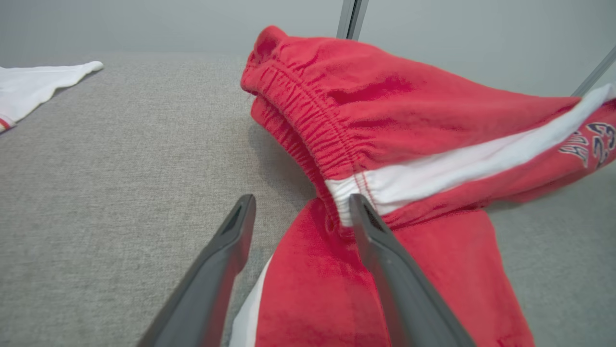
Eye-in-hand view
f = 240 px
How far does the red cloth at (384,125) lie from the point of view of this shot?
The depth of the red cloth at (384,125) is 4.8in.

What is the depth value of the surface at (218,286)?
Seen from the camera, the surface at (218,286) lies at a depth of 2.6in.

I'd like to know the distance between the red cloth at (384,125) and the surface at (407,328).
The red cloth at (384,125) and the surface at (407,328) are 3.5in apart.

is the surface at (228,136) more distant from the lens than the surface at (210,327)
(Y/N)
Y.

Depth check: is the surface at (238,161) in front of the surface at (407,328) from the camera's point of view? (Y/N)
N.

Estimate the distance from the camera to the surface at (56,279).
In camera coordinates, the surface at (56,279) has a depth of 4.2in.

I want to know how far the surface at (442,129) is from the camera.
Relative to the camera, the surface at (442,129) sits at a depth of 5.1in.

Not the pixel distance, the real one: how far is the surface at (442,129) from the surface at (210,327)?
Measured point to point, the surface at (442,129) and the surface at (210,327) are 5.4in apart.

